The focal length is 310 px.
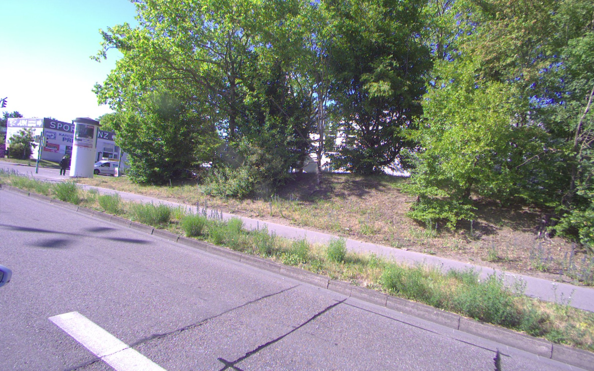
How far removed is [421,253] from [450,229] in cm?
203

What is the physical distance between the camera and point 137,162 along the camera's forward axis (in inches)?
678

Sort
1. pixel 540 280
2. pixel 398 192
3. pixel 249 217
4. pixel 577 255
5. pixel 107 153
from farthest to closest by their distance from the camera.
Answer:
pixel 107 153, pixel 398 192, pixel 249 217, pixel 577 255, pixel 540 280

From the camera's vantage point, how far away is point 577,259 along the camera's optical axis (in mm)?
7759

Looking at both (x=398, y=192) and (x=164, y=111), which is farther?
(x=164, y=111)

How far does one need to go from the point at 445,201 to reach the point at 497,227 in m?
1.67

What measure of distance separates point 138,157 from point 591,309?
18926 millimetres

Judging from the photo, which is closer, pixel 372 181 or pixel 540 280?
pixel 540 280

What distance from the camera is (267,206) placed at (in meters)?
11.7

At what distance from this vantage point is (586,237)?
733 centimetres

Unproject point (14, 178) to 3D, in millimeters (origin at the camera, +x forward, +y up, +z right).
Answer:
(15839, 767, -14751)

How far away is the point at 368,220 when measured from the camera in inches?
413

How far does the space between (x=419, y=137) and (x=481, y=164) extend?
103 inches

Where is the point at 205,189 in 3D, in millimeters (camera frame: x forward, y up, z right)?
(14762, 187, -4505)

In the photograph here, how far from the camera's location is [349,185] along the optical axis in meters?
14.2

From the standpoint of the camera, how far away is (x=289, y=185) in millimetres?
14911

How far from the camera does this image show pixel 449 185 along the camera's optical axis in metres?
10.8

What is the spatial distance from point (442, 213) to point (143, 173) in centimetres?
1530

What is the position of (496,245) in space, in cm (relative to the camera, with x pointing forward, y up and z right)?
(863, -142, 560)

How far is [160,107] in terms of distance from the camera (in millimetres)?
16301

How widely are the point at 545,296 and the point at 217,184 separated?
1259cm

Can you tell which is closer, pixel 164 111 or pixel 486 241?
pixel 486 241

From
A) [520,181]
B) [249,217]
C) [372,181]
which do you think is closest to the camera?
[520,181]
